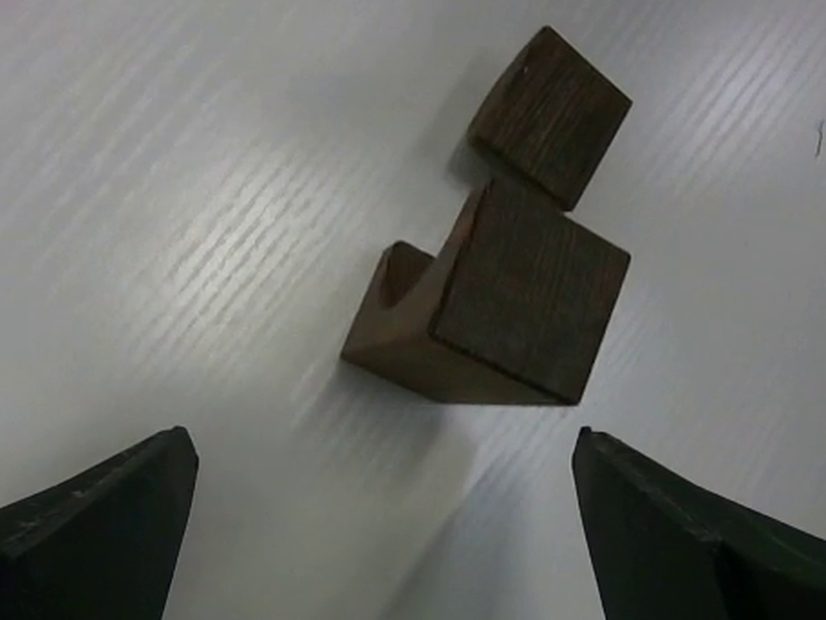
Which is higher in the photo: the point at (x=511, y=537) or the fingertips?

the fingertips

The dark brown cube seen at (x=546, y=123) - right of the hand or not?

yes

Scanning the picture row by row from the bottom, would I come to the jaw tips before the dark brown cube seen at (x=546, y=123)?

yes

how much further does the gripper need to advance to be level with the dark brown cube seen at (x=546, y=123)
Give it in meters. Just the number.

0.070

